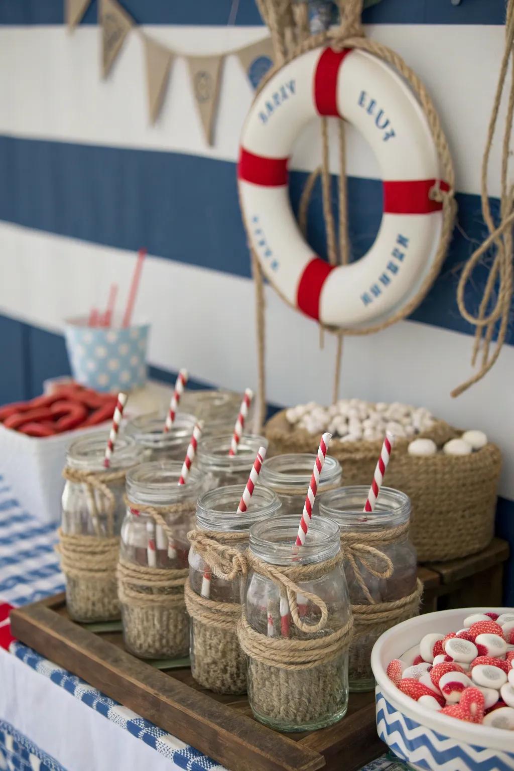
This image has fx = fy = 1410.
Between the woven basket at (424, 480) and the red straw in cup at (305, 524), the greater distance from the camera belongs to the woven basket.
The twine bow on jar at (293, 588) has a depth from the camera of 92.5cm.
